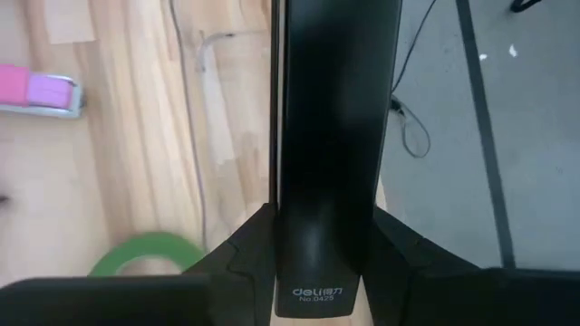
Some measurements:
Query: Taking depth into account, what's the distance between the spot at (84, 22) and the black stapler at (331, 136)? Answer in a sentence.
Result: Measured in 3D, the distance from the spot at (84, 22) to the black stapler at (331, 136) is 0.346 m.
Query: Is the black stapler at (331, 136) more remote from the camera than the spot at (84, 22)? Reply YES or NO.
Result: NO
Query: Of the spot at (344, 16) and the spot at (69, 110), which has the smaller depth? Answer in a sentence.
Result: Measured from the camera, the closer of the spot at (344, 16) and the spot at (69, 110) is the spot at (344, 16).
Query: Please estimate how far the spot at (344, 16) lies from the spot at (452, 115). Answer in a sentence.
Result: distance from the spot at (344, 16) to the spot at (452, 115) is roughly 1.482 m
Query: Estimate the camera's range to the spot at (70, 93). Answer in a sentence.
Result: The photo places the spot at (70, 93) at a depth of 0.269 m.
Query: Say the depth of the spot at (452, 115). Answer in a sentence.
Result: By my estimate, the spot at (452, 115) is 1.334 m from the camera.
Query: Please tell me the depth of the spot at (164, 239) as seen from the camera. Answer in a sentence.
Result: The distance between the camera and the spot at (164, 239) comes out to 0.299 m.
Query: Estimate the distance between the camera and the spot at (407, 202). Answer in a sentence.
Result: The z-distance from the camera to the spot at (407, 202) is 1.284 m.
